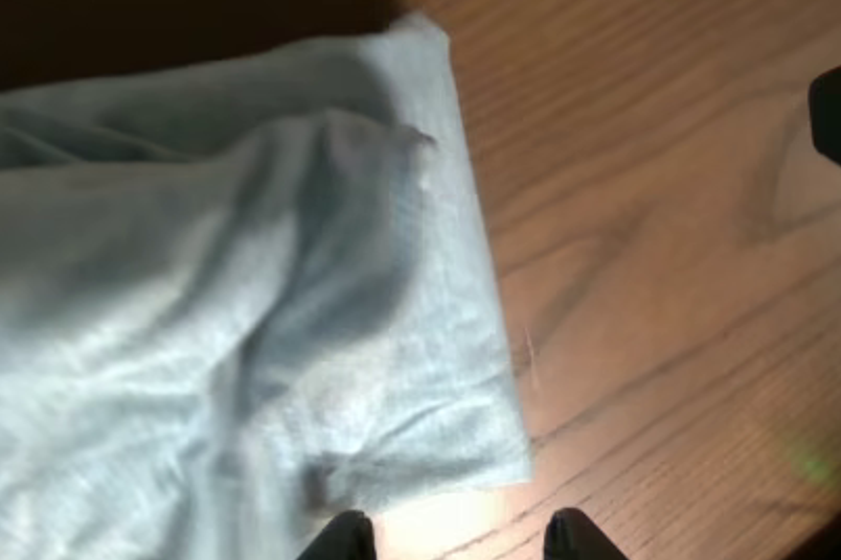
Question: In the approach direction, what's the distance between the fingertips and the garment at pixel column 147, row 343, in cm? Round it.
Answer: 7 centimeters

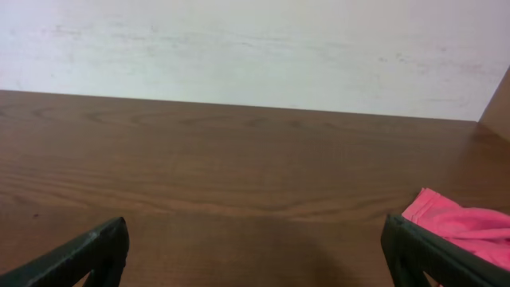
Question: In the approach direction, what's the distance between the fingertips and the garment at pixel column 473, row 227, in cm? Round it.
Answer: 16 centimeters

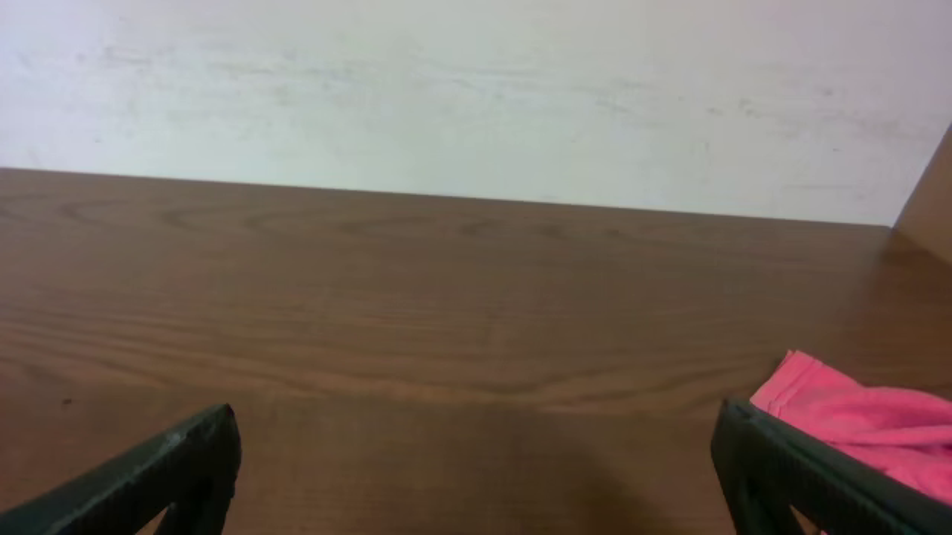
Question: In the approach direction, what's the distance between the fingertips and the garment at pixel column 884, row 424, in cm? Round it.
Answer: 16 centimeters

